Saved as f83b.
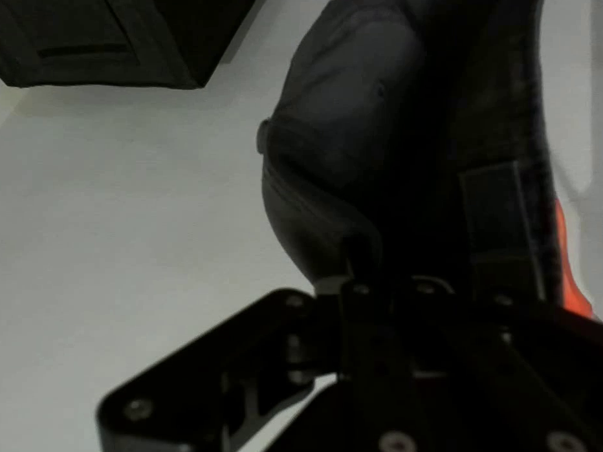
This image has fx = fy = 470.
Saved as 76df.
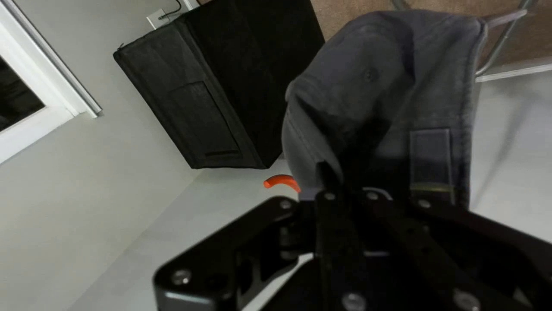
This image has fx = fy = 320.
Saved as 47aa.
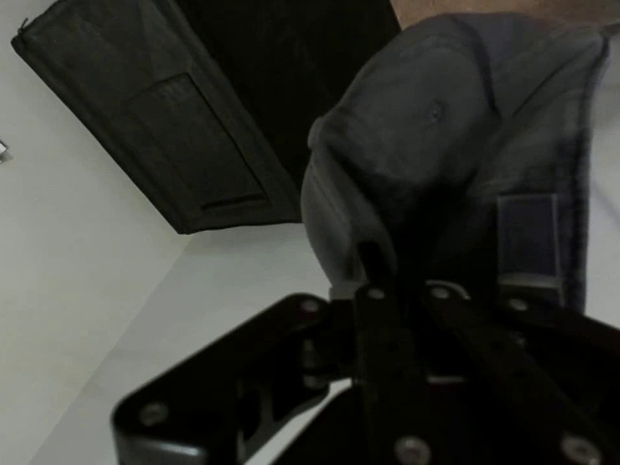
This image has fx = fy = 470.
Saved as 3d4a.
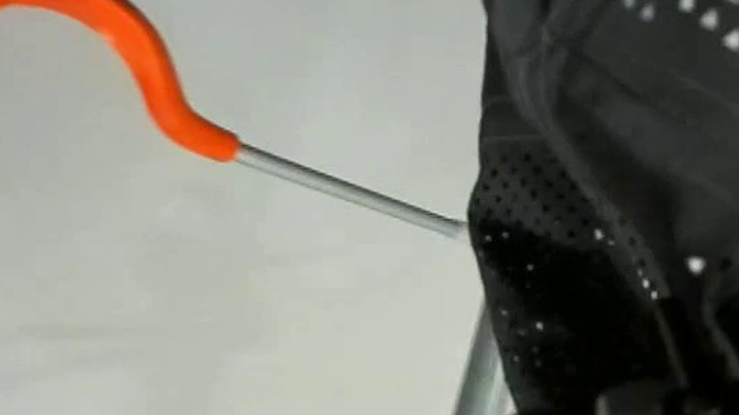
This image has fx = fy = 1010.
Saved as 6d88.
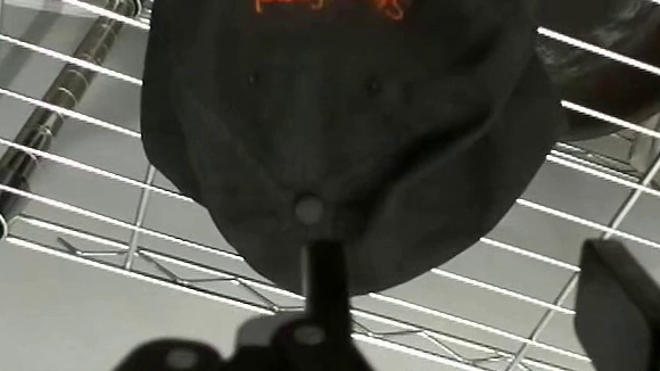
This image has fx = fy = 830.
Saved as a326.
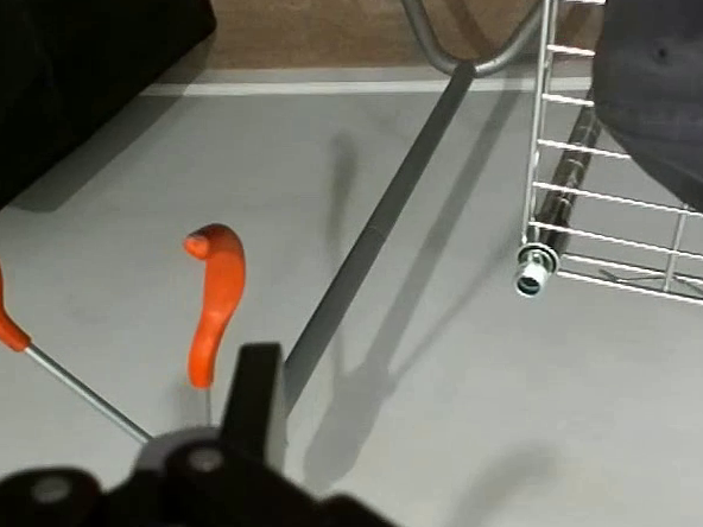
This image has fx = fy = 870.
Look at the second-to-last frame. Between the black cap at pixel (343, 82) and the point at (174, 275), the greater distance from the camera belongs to the point at (174, 275).
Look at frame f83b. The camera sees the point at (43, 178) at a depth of 98.4 centimetres.
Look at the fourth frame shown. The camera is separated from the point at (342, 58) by 85.4 centimetres.
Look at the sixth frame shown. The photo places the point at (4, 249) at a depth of 142.6 centimetres.
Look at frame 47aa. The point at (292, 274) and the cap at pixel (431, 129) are 96.8 centimetres apart.
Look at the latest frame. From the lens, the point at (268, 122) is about 162.4 centimetres away.
